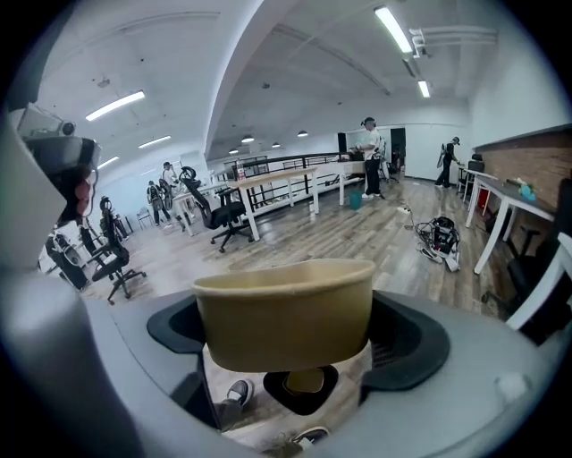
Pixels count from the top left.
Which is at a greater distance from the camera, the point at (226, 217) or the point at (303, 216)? the point at (303, 216)
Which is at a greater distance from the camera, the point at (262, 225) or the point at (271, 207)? the point at (271, 207)
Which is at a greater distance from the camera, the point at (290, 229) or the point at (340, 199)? the point at (340, 199)
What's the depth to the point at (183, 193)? 2.10 meters
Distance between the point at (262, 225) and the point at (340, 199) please 1.50 meters
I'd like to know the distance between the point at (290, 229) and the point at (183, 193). 2.08 meters
